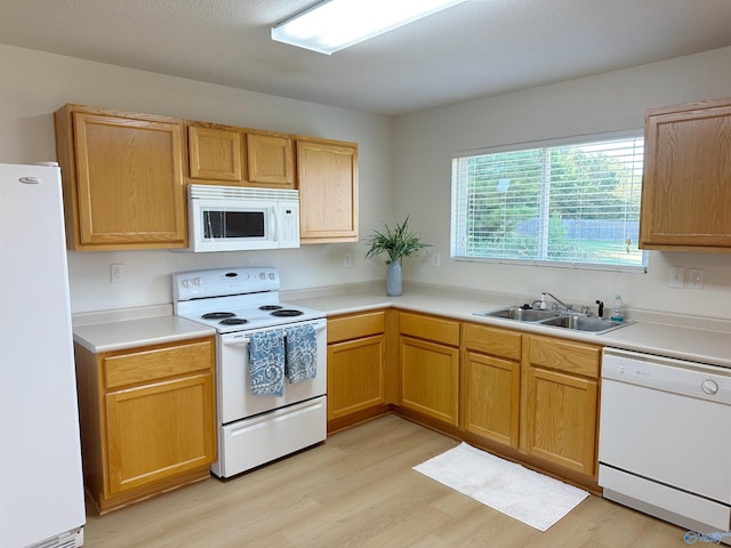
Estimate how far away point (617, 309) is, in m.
3.000
